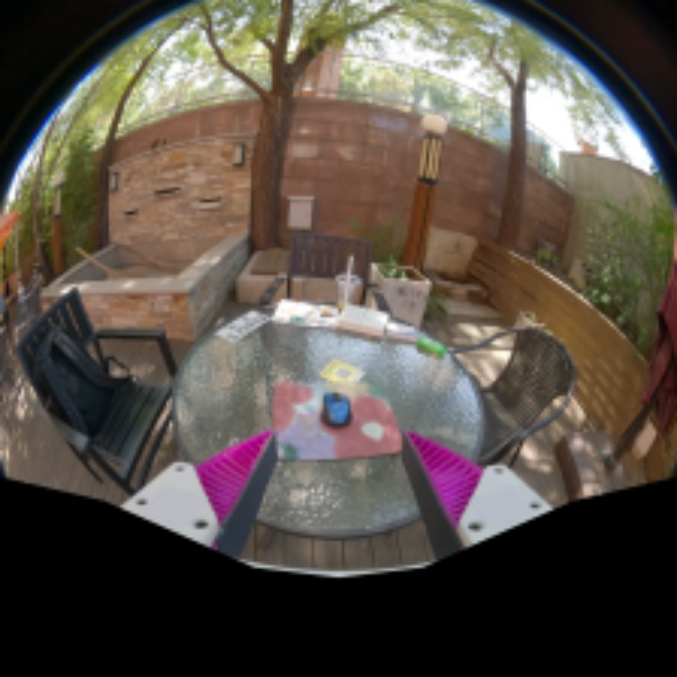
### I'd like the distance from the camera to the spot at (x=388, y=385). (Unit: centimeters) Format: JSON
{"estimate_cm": 63.2}

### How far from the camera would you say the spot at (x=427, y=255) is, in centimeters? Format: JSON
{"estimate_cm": 355.5}

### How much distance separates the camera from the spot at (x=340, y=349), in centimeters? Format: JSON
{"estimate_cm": 73.9}

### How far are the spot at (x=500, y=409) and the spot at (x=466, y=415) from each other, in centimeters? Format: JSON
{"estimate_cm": 71.9}

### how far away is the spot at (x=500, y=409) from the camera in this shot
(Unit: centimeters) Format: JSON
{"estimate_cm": 107.9}

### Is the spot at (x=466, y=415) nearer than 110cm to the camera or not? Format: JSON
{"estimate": true}

